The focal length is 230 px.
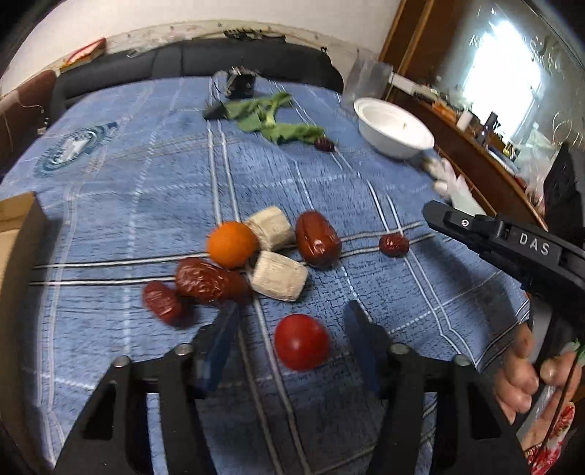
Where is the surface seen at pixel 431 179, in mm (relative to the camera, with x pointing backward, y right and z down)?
(-310, 233, -111)

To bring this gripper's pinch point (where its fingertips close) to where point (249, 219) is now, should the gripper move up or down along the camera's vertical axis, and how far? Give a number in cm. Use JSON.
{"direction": "up", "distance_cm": 5.2}

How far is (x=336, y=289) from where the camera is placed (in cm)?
15.4

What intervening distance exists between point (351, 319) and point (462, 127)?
0.85m

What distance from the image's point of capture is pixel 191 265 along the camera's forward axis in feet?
0.39

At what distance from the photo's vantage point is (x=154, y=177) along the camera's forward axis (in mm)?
177

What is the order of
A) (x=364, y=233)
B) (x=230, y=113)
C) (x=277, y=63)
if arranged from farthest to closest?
(x=277, y=63)
(x=230, y=113)
(x=364, y=233)

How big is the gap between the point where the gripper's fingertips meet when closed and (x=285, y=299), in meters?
0.004

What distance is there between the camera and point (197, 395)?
61 millimetres

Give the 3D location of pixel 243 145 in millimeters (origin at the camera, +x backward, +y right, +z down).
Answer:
(-228, -53, -111)

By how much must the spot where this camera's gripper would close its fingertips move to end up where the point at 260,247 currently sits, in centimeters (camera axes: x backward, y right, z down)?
(-1.2, -1.9, -3.4)

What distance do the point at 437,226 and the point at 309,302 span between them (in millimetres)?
109

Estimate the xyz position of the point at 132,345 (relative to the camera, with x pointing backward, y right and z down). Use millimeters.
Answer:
(-97, -92, 58)

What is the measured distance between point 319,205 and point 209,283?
12.8 cm

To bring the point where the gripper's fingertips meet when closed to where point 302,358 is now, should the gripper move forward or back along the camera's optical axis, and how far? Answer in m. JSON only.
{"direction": "back", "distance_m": 0.029}

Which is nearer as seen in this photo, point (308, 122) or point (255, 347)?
point (255, 347)

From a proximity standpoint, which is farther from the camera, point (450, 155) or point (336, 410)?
point (450, 155)

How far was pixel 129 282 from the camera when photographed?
0.12 metres

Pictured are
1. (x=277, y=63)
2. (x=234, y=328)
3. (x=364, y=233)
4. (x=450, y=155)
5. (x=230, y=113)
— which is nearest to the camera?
(x=234, y=328)

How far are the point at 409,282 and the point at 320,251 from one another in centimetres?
9.2

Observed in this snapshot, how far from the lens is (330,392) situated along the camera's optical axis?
0.359 feet

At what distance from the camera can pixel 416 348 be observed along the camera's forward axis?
0.14 meters

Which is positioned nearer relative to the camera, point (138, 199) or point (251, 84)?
point (138, 199)

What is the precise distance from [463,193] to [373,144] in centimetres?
17.1

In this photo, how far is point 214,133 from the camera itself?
0.24 m

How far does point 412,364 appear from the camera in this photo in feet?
0.20

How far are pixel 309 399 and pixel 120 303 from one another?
0.421 ft
